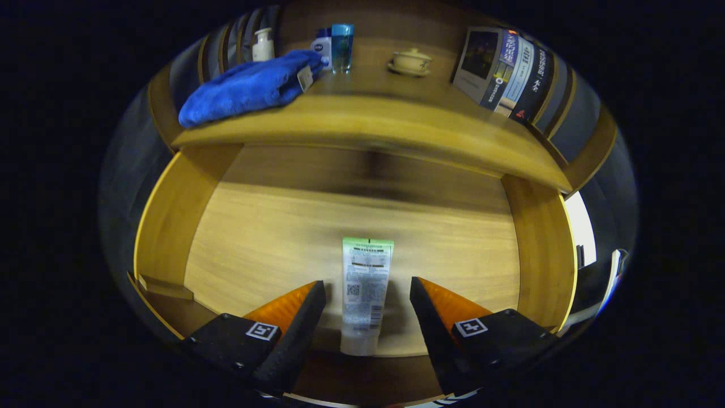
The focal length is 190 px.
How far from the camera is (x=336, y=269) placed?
198 millimetres

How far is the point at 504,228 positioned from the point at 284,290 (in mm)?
328

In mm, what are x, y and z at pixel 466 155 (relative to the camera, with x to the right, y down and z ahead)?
(82, -53, 131)

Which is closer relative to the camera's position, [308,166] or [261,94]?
[261,94]

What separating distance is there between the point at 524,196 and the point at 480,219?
0.095 meters

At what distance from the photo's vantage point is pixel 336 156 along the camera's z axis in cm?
29.2

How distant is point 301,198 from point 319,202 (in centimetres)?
2.8

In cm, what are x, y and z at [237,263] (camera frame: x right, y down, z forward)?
(-16.7, 7.6, 18.8)

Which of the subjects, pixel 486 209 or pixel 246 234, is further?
pixel 486 209

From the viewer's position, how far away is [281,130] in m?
0.131

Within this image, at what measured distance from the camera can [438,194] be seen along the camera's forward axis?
263 mm

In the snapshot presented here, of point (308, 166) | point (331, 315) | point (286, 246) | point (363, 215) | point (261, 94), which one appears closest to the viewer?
point (261, 94)

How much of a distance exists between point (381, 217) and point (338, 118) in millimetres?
147

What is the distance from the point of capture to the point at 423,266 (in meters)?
0.205

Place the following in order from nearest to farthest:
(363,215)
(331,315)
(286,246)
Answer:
(331,315) → (286,246) → (363,215)

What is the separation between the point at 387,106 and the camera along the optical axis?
0.515 feet

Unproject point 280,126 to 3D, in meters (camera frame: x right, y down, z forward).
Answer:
(-0.076, -0.086, 0.133)

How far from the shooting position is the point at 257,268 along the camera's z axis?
0.188 meters

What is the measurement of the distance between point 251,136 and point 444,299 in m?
0.221

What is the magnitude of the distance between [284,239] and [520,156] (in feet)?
0.971

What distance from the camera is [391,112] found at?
0.492ft

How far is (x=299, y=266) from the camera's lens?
7.71 inches
